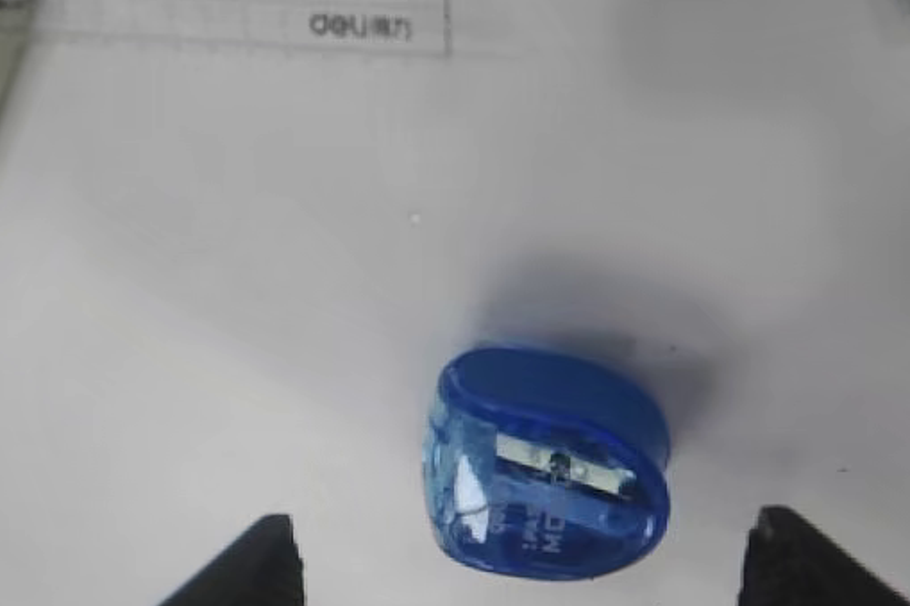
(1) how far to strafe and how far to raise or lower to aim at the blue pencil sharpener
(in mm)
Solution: right: 5 mm; up: 4 mm
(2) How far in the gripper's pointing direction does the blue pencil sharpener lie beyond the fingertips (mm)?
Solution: 16 mm
